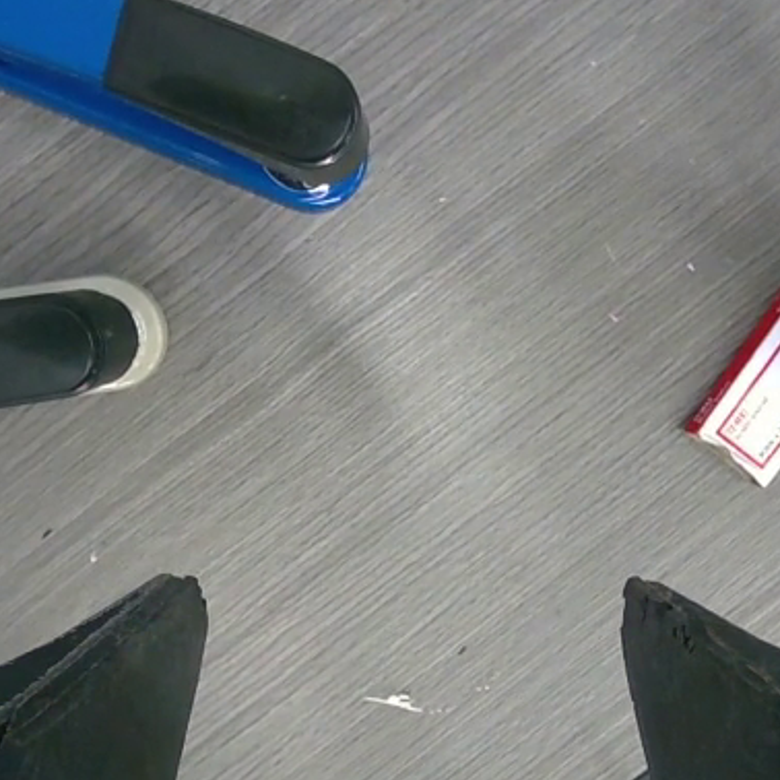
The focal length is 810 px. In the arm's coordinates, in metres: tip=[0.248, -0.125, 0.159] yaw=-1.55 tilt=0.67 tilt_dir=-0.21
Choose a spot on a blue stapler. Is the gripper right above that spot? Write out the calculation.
Blue stapler: at (166, 75)
Spot straight below the gripper: (338, 452)
Gap right in the picture ≈ -0.046 m
Gap up in the picture ≈ 0.106 m
Picture right, in the arm's axes = (cos(yaw), sin(yaw)) = (cos(-1.55), sin(-1.55)) = (0.021, -1.000)
Picture up, in the arm's axes = (-sin(yaw), cos(yaw)) = (1.000, 0.021)
Move = gap right * picture right + gap up * picture up = -0.046 * (0.021, -1.000) + 0.106 * (1.000, 0.021) = (0.105, 0.048) m
New position = tip + move = (0.248, -0.125) + (0.105, 0.048) = (0.353, -0.077) m
Distance to move = sqrt(0.105^2 + 0.048^2) = 0.115 m
Lined up (within 0.02 m)? 0.115 >= 0.02, so no
